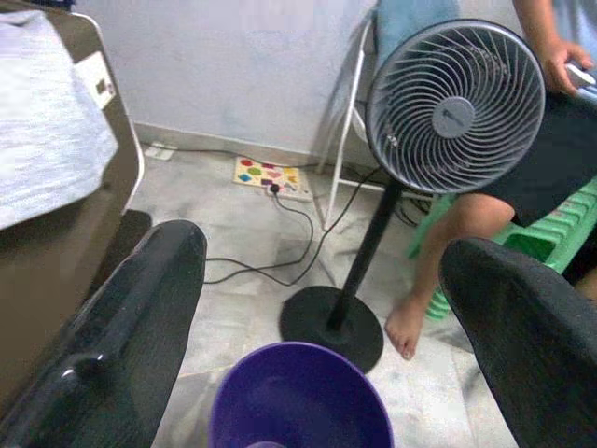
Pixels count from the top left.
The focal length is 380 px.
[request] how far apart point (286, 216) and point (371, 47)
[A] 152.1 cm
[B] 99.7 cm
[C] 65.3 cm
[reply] C
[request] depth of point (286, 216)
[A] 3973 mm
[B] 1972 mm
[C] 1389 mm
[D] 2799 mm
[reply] C
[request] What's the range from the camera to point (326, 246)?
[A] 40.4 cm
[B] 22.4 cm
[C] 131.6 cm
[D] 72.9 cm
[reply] C
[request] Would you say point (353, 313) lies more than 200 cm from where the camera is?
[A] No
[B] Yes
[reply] A
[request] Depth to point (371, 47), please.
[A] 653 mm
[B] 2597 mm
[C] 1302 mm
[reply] C
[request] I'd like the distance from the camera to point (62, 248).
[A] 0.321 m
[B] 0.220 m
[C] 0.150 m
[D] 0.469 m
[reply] A
